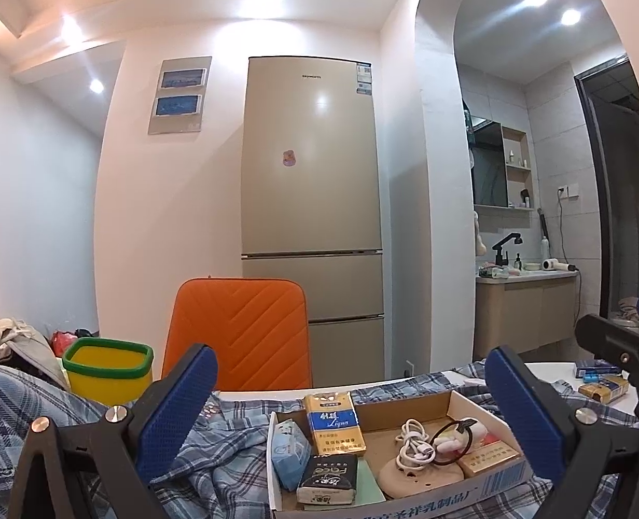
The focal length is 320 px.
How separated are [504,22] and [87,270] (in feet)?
13.548

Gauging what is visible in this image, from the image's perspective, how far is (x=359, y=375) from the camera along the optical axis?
1.172 metres

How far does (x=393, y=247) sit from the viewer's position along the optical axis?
5.581ft

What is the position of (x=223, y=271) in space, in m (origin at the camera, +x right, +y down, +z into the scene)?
(-0.493, 0.064, 1.580)

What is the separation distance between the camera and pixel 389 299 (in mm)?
1749

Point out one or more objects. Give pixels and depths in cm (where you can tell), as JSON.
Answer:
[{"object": "gold carton", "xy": [487, 459], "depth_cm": 22.9}, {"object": "blue tissue pack", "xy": [289, 451], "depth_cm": 25.6}, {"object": "black hair tie", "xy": [446, 436]}, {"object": "dark packet", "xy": [327, 478], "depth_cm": 22.7}, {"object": "beige disc", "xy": [420, 470], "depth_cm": 24.7}, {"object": "white cable", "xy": [414, 442]}]

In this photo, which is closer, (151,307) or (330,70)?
(330,70)

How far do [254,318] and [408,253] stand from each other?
1024mm

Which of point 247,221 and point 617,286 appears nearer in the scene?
point 247,221

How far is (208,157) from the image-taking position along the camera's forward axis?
156.1 centimetres

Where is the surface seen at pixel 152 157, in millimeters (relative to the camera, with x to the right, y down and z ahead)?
(-923, -544, 1511)

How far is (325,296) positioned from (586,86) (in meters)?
2.235

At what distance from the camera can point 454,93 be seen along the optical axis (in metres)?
1.319

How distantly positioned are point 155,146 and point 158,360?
3.794ft

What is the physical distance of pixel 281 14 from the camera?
1.566 metres

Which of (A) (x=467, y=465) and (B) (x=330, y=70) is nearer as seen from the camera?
(A) (x=467, y=465)

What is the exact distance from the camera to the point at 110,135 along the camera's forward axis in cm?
146.0

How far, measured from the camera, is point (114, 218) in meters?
1.479
